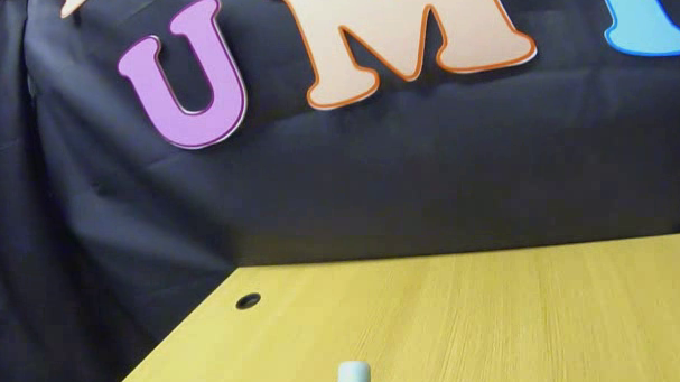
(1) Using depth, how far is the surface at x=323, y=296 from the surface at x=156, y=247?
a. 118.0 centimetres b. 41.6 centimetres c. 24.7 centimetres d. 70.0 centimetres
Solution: b. 41.6 centimetres
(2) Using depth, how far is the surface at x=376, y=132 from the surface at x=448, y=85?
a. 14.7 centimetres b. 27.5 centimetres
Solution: a. 14.7 centimetres
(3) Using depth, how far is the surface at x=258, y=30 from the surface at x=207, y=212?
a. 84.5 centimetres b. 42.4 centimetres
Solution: b. 42.4 centimetres
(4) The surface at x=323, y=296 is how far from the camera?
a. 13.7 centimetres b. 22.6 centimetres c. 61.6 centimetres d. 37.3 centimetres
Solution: c. 61.6 centimetres
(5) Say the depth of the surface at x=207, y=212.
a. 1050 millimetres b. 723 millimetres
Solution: b. 723 millimetres
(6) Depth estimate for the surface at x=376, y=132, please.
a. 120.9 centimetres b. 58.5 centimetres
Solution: b. 58.5 centimetres
